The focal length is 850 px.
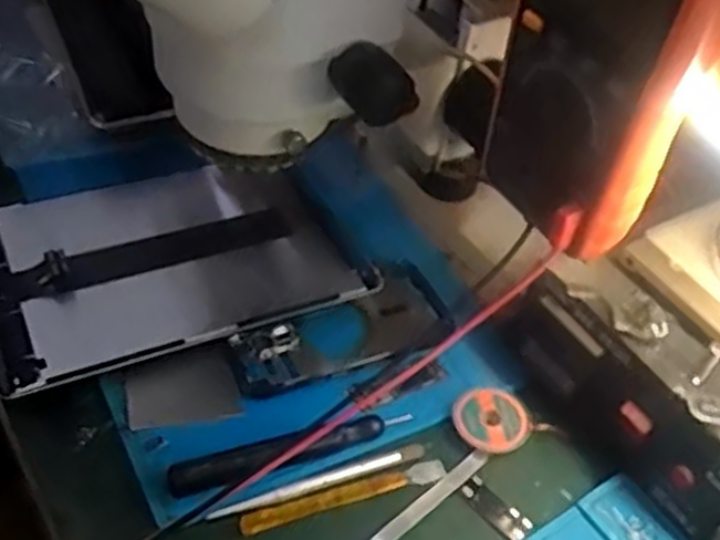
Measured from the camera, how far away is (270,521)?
0.450 m

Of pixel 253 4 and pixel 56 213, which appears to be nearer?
pixel 253 4

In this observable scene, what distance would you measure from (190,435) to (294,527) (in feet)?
0.268

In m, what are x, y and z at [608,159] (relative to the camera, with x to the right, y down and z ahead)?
(0.108, -0.048, 0.374)

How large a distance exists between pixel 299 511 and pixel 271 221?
213mm

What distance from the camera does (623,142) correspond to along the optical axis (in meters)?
0.364

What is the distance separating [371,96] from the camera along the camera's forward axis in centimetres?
41.8

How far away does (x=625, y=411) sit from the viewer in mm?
463

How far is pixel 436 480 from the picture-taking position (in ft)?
1.572

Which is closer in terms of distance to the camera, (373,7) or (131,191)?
(373,7)

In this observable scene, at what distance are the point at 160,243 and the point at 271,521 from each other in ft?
0.675

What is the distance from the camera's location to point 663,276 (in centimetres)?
47.3

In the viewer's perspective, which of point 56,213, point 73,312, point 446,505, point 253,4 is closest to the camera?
point 253,4

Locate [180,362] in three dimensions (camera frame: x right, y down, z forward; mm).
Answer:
(-108, 55, 503)

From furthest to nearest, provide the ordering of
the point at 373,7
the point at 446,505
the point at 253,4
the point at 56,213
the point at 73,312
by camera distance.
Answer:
the point at 56,213
the point at 73,312
the point at 446,505
the point at 373,7
the point at 253,4

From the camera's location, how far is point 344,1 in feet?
1.280

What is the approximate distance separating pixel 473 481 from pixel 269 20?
0.904 ft

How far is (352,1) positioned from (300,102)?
0.058m

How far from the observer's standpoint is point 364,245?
639 millimetres

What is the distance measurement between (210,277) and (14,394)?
145mm

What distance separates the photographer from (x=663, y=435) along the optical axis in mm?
451

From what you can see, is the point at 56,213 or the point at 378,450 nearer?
the point at 378,450

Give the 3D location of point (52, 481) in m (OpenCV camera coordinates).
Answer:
(-0.168, 0.116, 0.455)
